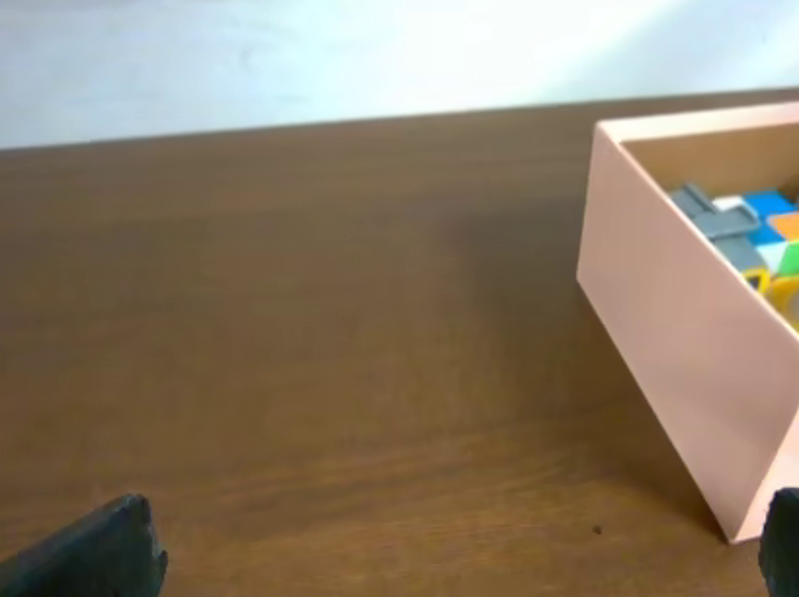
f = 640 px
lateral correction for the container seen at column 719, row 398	right
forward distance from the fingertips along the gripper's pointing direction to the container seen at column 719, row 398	14 centimeters
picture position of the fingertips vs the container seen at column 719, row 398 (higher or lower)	lower
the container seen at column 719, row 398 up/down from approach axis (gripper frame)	7 centimeters down
